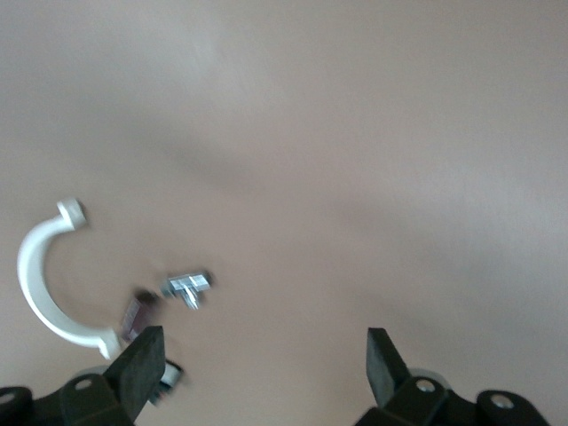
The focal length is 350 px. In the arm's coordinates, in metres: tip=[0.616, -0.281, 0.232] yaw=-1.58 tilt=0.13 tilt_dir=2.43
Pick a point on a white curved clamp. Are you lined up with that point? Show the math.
White curved clamp: pixel (33, 277)
Going straight down, the gripper lands at: (295, 232)
Error right in the image: about -0.328 m
Error up in the image: about -0.057 m
Image right, in the arm's axes = (cos(yaw), sin(yaw)) = (cos(-1.58), sin(-1.58)) = (-0.009, -1.000)
Image up, in the arm's axes = (-sin(yaw), cos(yaw)) = (1.000, -0.009)
Move = error right * image right + error up * image up = -0.328 * (-0.009, -1.000) + (-0.057) * (1.000, -0.009) = (-0.054, 0.329) m
Target = tip + move = (0.616, -0.281) + (-0.054, 0.329) = (0.562, 0.048) m
Distance to move = sqrt((-0.054)^2 + 0.329^2) = 0.333 m
Lined up (within 0.02 m)? 0.333 >= 0.02, so no
